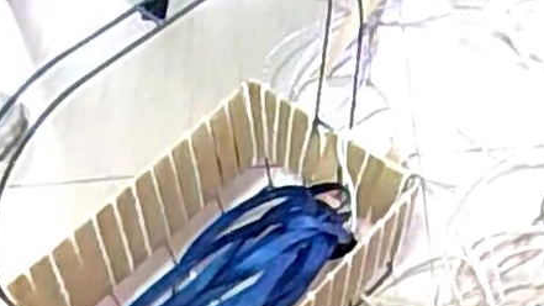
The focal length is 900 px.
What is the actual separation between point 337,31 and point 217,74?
20.0 cm

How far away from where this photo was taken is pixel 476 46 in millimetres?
1151

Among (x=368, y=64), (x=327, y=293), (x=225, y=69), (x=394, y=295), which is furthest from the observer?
(x=225, y=69)

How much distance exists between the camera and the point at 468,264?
0.893 meters

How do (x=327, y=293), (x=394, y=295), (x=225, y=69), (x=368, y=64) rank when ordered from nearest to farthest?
(x=327, y=293), (x=394, y=295), (x=368, y=64), (x=225, y=69)

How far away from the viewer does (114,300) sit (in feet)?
3.109

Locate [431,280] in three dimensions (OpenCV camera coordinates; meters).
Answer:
(0.167, 0.134, 0.927)

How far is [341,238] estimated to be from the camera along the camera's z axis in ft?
2.668

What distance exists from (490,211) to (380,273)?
0.164 meters

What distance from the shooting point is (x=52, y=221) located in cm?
112.3

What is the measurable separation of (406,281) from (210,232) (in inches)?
8.54

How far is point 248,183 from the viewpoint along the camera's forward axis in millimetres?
1026

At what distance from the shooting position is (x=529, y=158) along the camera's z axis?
3.322 ft

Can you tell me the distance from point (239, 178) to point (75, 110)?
33.7 centimetres

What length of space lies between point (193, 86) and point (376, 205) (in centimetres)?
45.9

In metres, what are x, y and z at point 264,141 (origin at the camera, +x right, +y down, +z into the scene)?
(-0.008, -0.013, 0.980)

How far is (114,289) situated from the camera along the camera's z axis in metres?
0.923

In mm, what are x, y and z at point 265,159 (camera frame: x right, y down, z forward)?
(-7, 8, 1007)

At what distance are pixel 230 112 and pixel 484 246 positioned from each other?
298 mm

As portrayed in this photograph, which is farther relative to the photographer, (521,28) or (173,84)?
(173,84)

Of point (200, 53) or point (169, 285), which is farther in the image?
point (200, 53)

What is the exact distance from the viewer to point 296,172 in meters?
1.011

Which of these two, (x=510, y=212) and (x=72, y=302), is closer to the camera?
(x=72, y=302)
